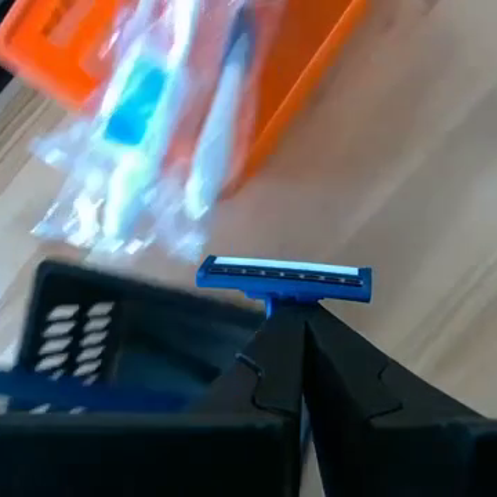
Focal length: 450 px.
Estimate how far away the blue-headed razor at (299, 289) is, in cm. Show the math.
True size ≈ 3.9 cm
Opposite edges: (197, 282), (370, 295)
Size in pixels = √((370 − 197)² + (295 − 282)²) = 173 px
Depth = focal length × true size / size in pixels = 450 × 3.9 / 173 = 10.1 cm
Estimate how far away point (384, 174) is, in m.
0.20
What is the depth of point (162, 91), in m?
0.14
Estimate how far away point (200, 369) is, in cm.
20.5
